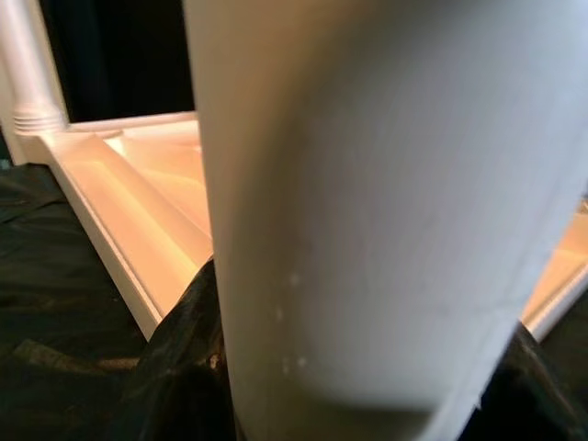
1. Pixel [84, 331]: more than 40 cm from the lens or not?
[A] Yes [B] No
B
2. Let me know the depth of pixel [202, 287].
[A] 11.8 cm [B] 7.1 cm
B
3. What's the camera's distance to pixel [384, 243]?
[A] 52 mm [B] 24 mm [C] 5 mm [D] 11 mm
A
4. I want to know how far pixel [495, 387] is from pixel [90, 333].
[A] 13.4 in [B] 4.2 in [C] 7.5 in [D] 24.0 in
C
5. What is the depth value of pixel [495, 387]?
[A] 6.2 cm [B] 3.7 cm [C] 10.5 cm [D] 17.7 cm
A
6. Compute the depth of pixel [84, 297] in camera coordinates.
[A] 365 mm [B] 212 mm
B
